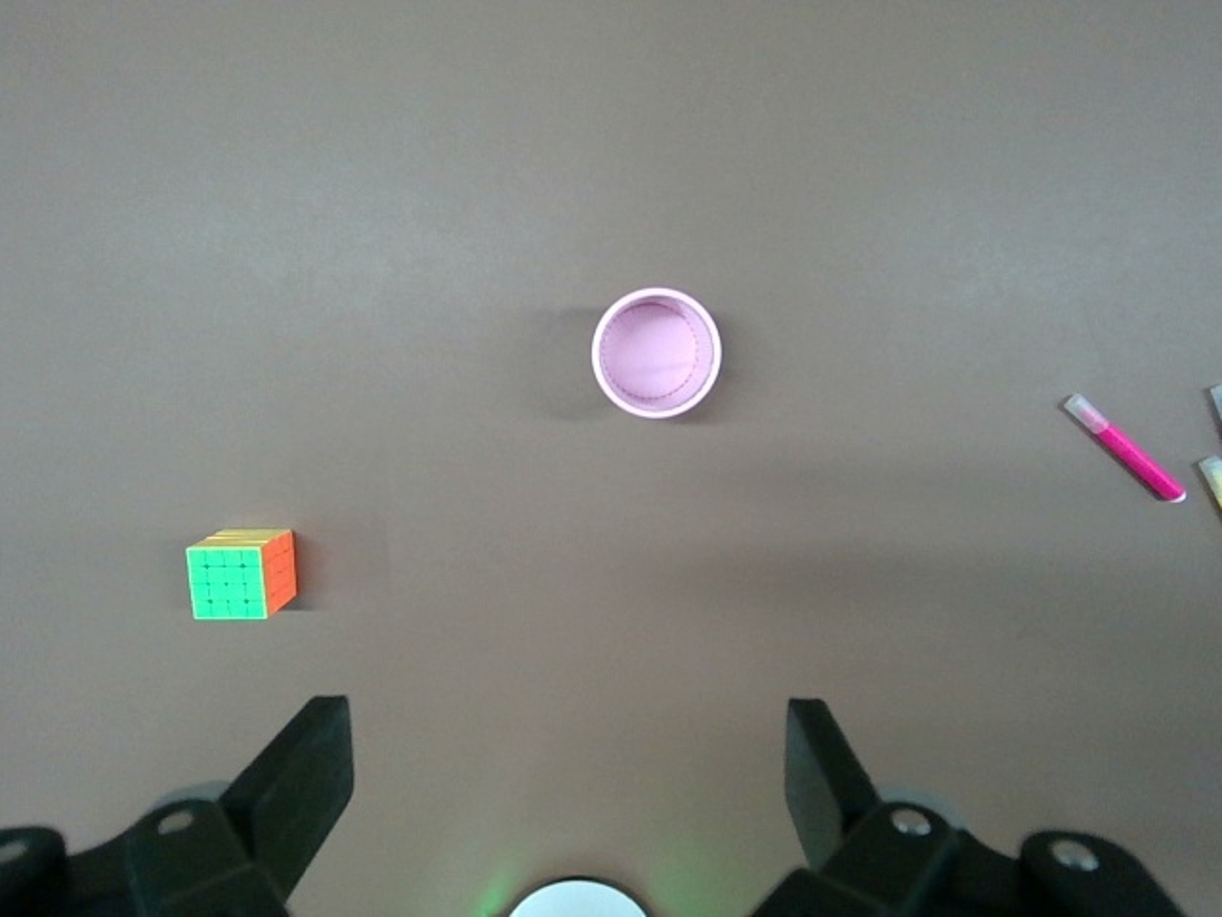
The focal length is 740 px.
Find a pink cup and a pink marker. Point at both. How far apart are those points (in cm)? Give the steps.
Pink cup: at (655, 354), depth ≈ 61.0 cm
Pink marker: at (1125, 451), depth ≈ 62.2 cm
Offset across the image ≈ 40.7 cm
Depth offset = 62.2 - 61.0 = 1.2 cm
Distance = √(offset across the image² + depth offset²) = √(40.7² + 1.2²) = 40.7 cm
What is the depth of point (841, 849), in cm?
10.2
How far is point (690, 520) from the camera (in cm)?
63.6
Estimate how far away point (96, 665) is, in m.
0.654
